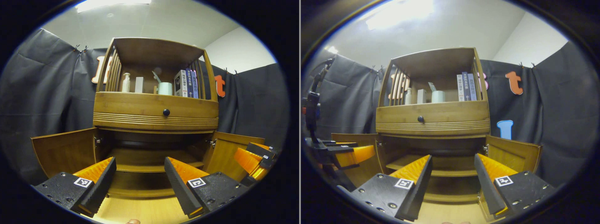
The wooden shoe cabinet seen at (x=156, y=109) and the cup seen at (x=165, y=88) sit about 10 centimeters from each other.
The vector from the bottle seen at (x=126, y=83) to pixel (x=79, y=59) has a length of 35 centimeters.
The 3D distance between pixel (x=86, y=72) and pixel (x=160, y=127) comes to 42 centimeters.
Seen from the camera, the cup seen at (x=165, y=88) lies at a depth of 25 centimeters.
